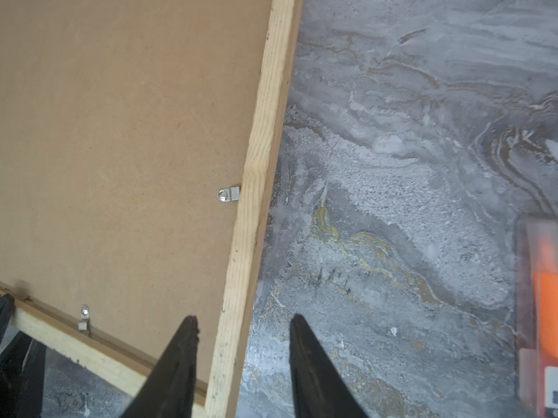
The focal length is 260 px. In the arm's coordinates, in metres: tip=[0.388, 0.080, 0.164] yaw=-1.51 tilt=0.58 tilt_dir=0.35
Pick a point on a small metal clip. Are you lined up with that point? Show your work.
Small metal clip: pixel (228, 194)
Going straight down, the gripper lands at: (255, 287)
Offset right in the picture ≈ -0.020 m
Offset up in the picture ≈ 0.049 m
Picture right, in the arm's axes = (cos(yaw), sin(yaw)) = (cos(-1.51), sin(-1.51)) = (0.061, -0.998)
Picture up, in the arm's axes = (-sin(yaw), cos(yaw)) = (0.998, 0.061)
Move = offset right · picture right + offset up · picture up = -0.020 · (0.061, -0.998) + 0.049 · (0.998, 0.061) = (0.048, 0.023) m
Goal = tip + move = (0.388, 0.080) + (0.048, 0.023) = (0.436, 0.103) m
Distance to move = √(0.048² + 0.023²) = 0.053 m
Lined up (within 0.02 m)? 0.053 ≥ 0.02, so no
